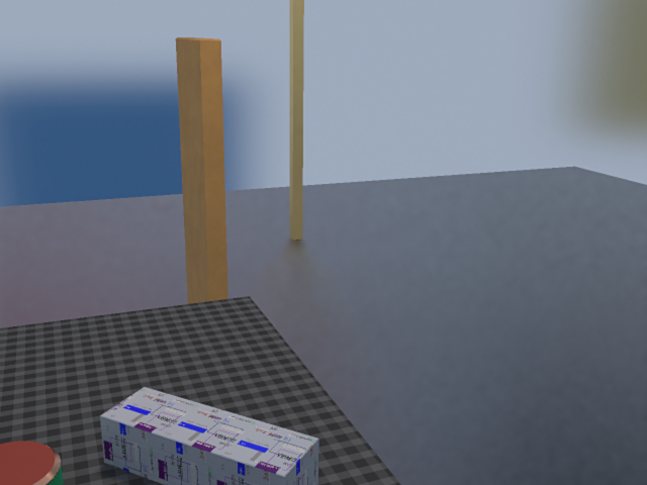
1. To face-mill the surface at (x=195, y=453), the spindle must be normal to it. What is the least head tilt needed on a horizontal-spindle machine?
1°
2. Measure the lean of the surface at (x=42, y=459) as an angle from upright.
90°
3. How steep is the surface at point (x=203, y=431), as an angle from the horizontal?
0°
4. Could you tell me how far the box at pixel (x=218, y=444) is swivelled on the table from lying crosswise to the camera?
26°
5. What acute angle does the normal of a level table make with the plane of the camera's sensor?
17°
